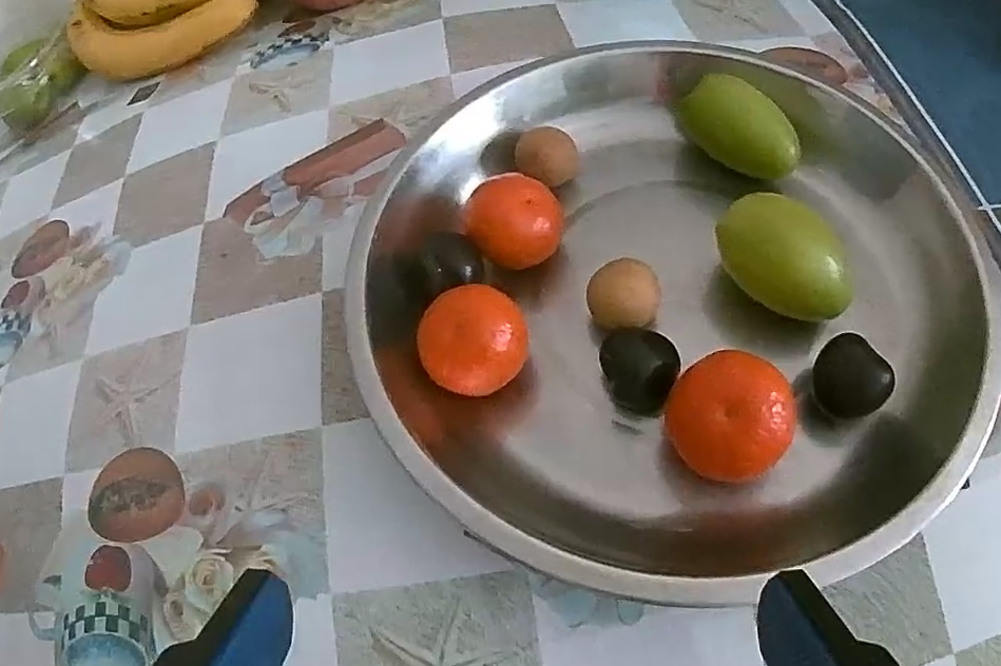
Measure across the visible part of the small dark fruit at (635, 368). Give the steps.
Actual size ≈ 2.7 cm
Opposite edges: (618, 405), (653, 331)
Size in pixels = √((653 - 618)² + (405 - 331)²) = 82 px
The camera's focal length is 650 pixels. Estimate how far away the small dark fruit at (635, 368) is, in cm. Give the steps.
Distance = focal length × actual size / size in pixels = 650 × 2.7 / 82 = 21.4 cm
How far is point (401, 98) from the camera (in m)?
0.304
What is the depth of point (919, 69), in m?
0.281
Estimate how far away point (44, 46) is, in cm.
34.0
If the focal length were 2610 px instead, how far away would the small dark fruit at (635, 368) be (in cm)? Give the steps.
Distance = focal length × actual size / size in pixels = 2610 × 2.7 / 82 = 85.9 cm
